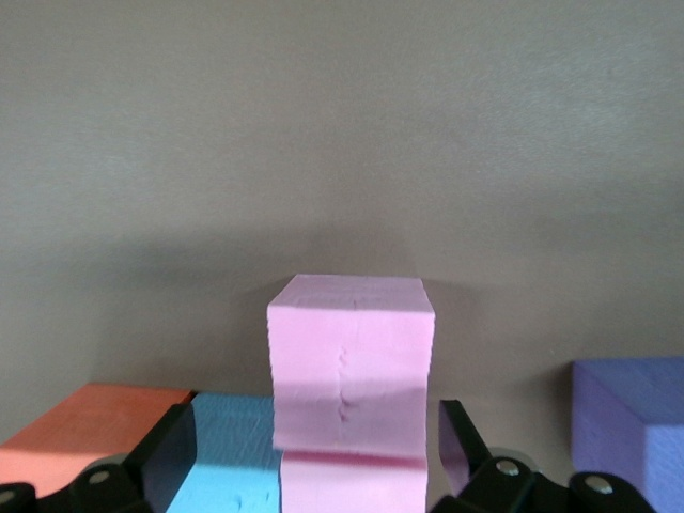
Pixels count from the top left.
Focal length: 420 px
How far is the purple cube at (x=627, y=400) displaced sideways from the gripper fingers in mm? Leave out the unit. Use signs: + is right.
128
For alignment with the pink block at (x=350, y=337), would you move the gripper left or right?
right
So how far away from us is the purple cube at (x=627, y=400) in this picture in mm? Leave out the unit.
170
